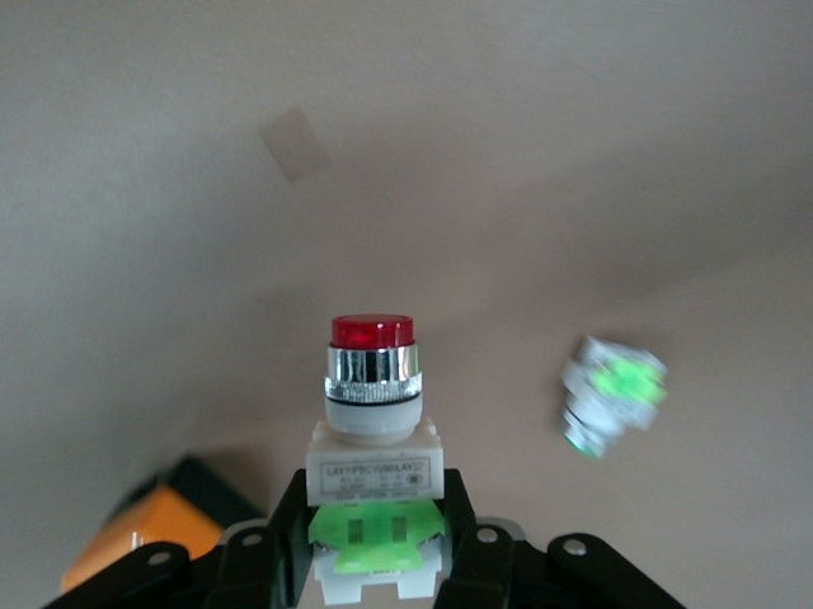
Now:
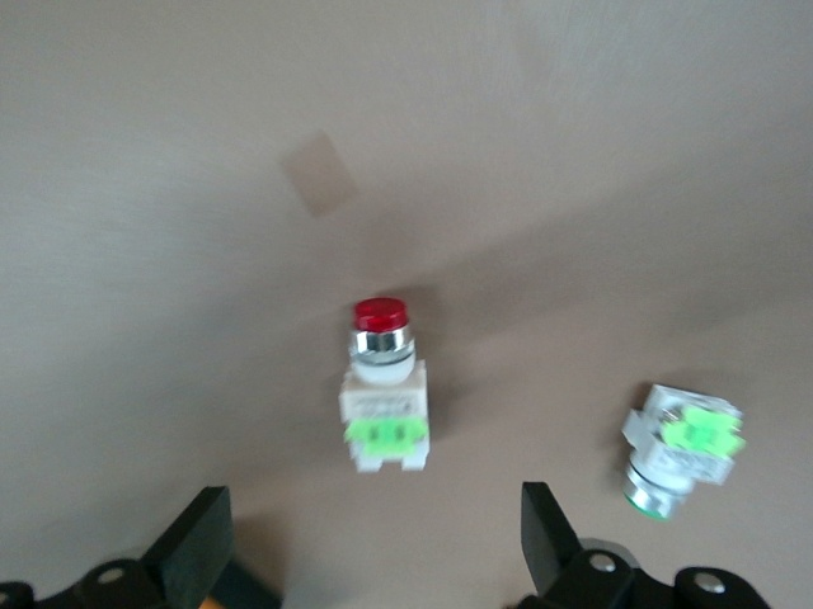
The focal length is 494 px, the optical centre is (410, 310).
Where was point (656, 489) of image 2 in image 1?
[589, 430]
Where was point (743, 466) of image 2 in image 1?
[667, 411]
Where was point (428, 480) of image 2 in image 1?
hidden
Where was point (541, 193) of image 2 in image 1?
[494, 167]
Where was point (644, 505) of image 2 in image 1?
[580, 445]
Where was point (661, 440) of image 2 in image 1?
[593, 388]
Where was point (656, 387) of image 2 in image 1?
[589, 339]
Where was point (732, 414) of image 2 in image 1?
[654, 365]
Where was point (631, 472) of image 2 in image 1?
[569, 415]
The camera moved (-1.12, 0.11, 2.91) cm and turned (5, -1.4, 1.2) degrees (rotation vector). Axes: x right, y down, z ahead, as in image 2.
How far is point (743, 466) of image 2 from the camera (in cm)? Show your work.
Match in image 1: (667, 411)
Lens distortion: small
With the camera's turn undone = (667, 411) rotated by (-5, 1.4, -1.2) degrees = (691, 453)
Shift in x = 691 - 743 = -52 px
Pixels from centre = 691 - 410 = 281 px
Depth = (focal length * move right - pixels from centre * move ahead) / shift = (494 * (-1.12) - 281 * 2.91) / (-52) = (-553.28 - 817.71) / (-52) = -1370.99 / (-52) = 26.4 cm
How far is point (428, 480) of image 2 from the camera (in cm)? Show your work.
Match in image 1: hidden, so can't triangulate
Depth ≈ 26.5 cm
